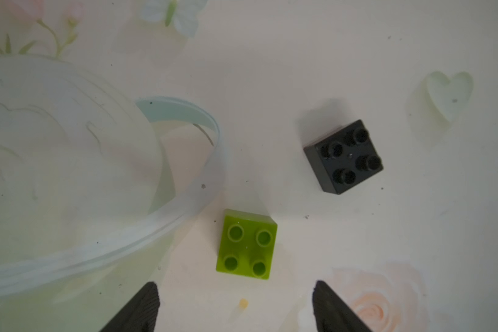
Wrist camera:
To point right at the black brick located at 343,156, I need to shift 6.5 centimetres to the right and 4.2 centimetres up.
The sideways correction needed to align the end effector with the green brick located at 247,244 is 0.6 centimetres to the right.
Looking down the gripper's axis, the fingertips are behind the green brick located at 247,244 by 3.2 centimetres.
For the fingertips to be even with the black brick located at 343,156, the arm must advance 5.6 centimetres.
